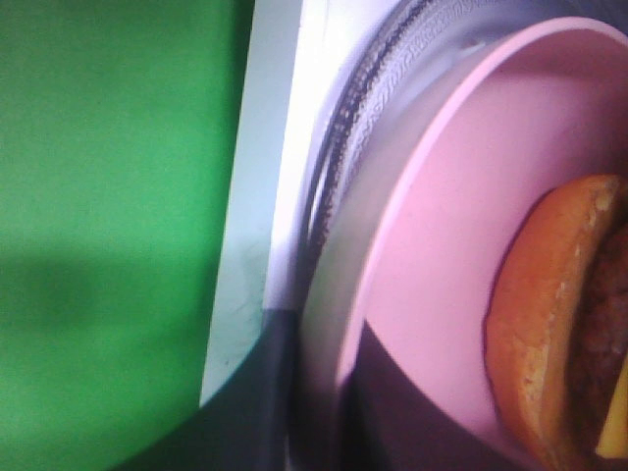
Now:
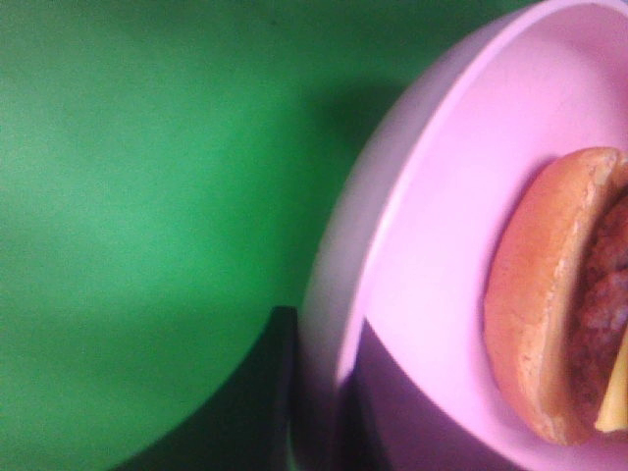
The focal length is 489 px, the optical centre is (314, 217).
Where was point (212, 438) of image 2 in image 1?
on the gripper
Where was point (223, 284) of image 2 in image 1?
out of view
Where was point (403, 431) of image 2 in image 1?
on the gripper
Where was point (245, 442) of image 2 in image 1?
on the gripper
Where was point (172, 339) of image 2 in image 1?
out of view
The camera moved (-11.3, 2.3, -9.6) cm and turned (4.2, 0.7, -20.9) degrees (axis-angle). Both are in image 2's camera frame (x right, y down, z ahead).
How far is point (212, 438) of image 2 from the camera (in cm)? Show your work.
Match in image 1: it moves with the camera, so can't triangulate
Depth: about 6.5 cm
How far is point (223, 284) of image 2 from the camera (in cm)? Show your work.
Match in image 1: out of view, so can't triangulate
Depth: about 18.5 cm
